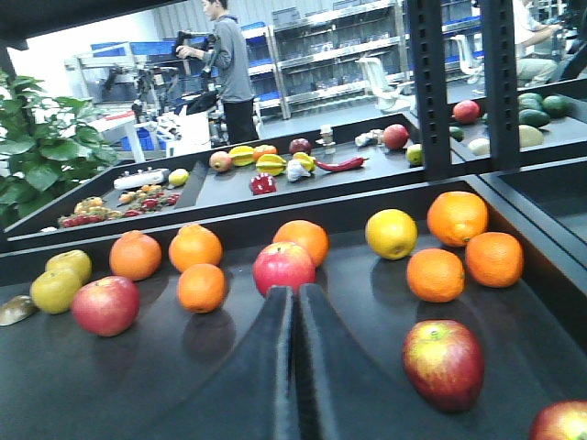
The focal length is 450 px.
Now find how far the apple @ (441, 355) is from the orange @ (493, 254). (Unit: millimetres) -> 247
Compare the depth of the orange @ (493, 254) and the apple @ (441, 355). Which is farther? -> orange
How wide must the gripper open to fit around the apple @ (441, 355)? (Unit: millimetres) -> 71
